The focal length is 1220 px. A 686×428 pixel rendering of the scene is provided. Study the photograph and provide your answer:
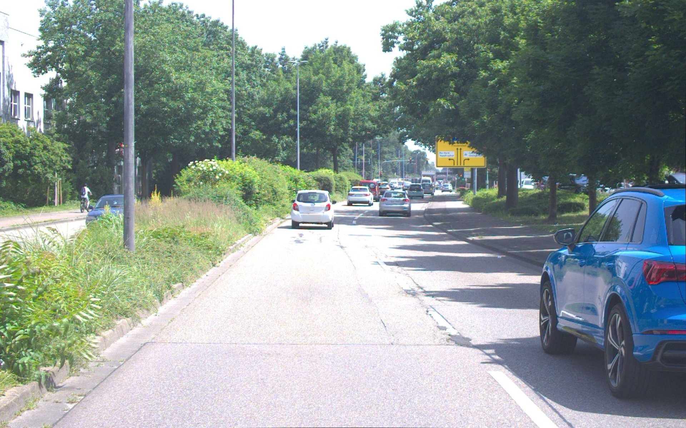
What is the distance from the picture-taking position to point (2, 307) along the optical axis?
877 cm

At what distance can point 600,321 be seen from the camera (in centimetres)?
1005

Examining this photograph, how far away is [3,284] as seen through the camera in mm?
8672

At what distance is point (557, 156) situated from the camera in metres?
41.8

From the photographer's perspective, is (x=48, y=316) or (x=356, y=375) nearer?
(x=48, y=316)

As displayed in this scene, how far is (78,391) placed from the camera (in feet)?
31.1

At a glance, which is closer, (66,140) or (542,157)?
(542,157)

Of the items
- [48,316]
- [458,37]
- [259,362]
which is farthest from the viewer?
[458,37]

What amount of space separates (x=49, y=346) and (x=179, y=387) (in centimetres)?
113

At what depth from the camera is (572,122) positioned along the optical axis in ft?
96.7

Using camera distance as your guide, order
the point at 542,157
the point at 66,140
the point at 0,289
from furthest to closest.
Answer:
1. the point at 66,140
2. the point at 542,157
3. the point at 0,289

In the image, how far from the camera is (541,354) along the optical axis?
12.2 meters

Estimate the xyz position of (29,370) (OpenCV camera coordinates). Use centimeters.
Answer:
(-223, 114, 876)

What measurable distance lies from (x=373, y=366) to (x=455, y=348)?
179 centimetres

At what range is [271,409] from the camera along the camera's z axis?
8.72 m

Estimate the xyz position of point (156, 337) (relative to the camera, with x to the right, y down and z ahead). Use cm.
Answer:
(-195, 134, 1294)

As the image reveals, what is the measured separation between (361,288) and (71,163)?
2227 inches

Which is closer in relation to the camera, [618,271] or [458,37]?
[618,271]

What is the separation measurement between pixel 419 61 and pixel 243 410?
48.6 meters

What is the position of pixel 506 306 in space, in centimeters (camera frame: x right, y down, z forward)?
(239, 139, 1763)

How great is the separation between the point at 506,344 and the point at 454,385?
305 cm

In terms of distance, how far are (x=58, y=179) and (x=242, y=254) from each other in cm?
4330

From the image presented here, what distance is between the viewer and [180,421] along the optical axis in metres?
8.31
